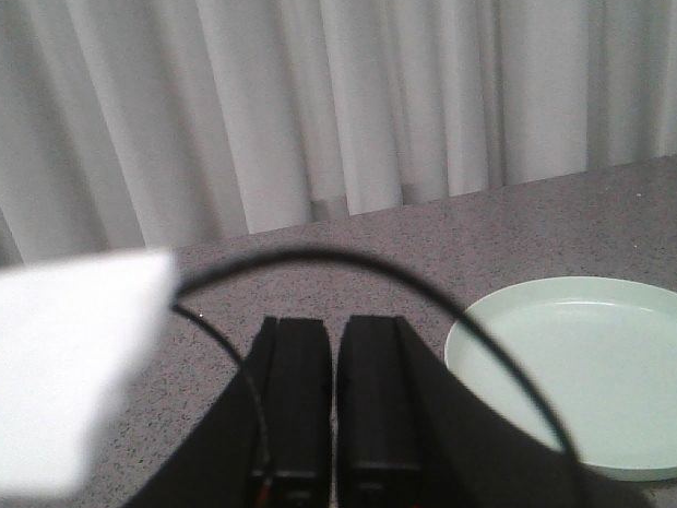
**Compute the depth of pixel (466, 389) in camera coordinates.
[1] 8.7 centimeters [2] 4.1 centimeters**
1

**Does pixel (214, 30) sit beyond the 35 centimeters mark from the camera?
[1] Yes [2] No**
1

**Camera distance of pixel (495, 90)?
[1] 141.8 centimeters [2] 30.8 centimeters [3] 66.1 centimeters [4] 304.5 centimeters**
3

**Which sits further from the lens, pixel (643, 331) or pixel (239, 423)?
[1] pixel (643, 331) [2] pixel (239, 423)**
1

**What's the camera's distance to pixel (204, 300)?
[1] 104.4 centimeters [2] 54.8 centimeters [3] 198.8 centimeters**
2

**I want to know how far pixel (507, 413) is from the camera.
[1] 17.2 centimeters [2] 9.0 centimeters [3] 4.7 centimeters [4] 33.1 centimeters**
4

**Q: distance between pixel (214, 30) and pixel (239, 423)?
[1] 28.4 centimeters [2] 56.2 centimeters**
2

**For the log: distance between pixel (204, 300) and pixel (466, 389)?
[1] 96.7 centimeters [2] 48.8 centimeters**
2

